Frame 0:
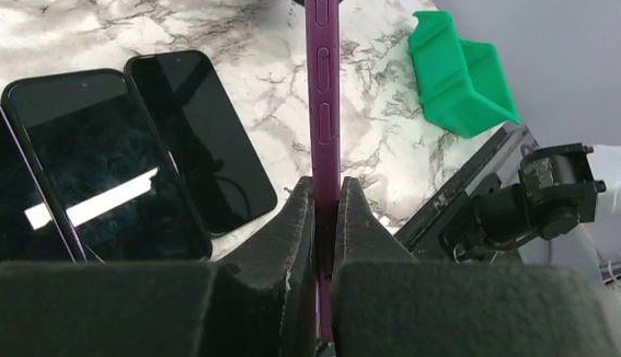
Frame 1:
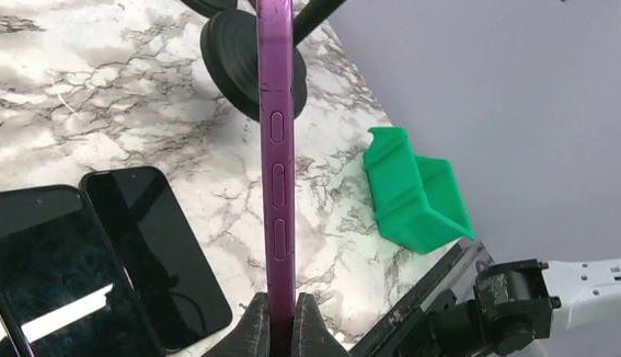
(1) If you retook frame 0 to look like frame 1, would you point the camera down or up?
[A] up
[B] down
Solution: [A] up
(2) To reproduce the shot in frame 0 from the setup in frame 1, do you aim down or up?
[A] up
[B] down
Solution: [B] down
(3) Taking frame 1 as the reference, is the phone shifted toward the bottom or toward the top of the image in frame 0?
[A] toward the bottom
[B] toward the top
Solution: [B] toward the top
